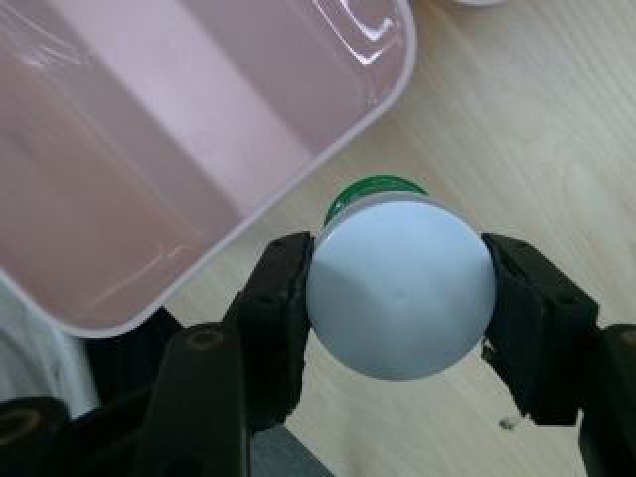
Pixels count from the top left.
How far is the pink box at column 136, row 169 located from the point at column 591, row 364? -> 261 mm.
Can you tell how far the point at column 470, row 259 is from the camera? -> 86 mm.
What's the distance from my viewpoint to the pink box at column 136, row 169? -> 269 mm.
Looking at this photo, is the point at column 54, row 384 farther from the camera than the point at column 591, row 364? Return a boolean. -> True
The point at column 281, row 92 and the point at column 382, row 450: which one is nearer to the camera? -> The point at column 281, row 92.
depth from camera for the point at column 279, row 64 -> 252 mm.
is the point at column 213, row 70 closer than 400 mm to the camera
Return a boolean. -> True
